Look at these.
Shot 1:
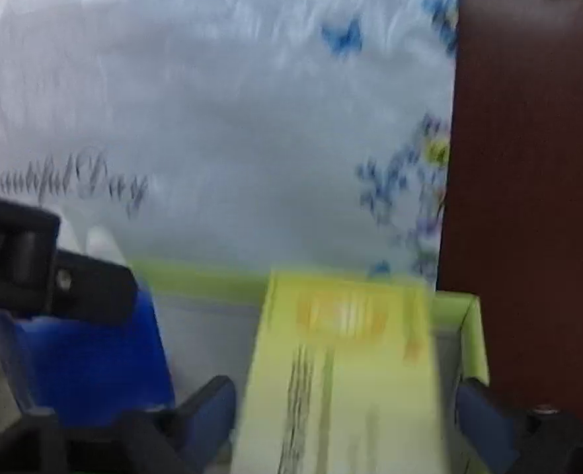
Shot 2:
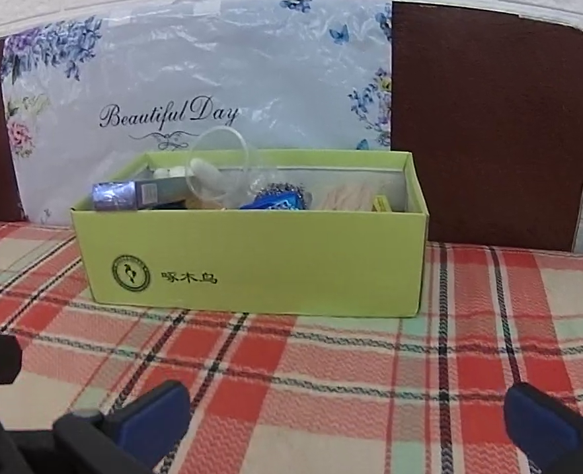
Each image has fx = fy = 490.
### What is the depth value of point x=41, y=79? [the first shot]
about 10.3 inches

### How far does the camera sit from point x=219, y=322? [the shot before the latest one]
about 9.8 inches

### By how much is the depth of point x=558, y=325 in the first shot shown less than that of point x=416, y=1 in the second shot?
8.8 inches

